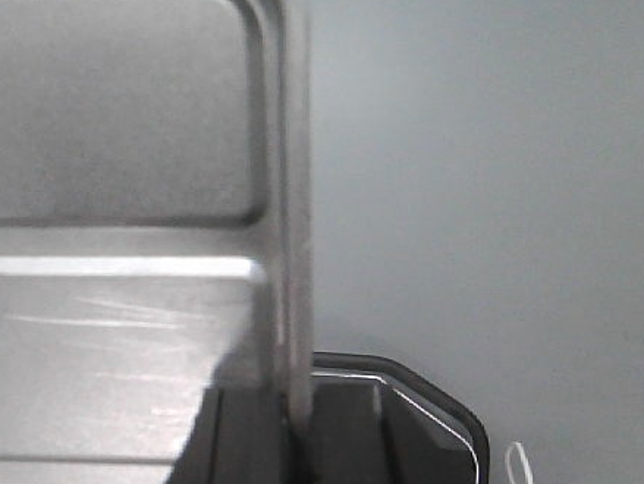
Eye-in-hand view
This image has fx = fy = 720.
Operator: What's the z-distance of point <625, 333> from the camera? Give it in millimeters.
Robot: About 976 mm
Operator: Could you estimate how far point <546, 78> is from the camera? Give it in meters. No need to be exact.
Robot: About 1.01 m
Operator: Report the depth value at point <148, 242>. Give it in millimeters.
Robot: About 120 mm
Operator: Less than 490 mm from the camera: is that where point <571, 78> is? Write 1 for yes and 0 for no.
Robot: 0
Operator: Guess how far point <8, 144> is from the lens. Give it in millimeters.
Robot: About 116 mm
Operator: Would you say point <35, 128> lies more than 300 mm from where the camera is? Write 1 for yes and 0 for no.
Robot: 0
